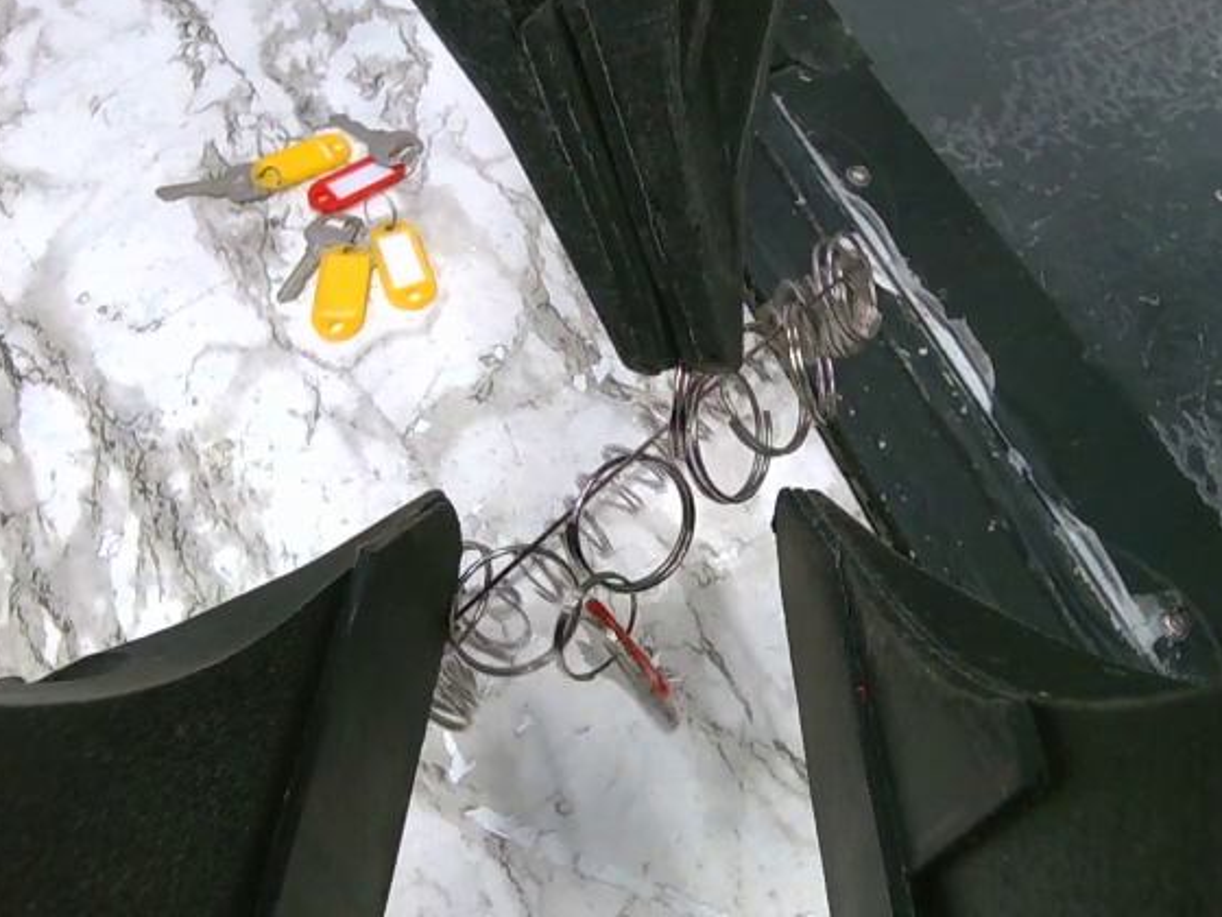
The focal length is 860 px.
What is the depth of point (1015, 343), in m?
0.381
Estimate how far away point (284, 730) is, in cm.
7.9
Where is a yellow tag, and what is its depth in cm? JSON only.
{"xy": [341, 282], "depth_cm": 38.0}
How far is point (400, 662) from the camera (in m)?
0.114
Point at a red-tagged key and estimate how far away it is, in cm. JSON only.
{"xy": [367, 175], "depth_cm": 41.3}
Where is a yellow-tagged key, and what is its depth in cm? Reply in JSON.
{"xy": [304, 162], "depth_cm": 41.5}
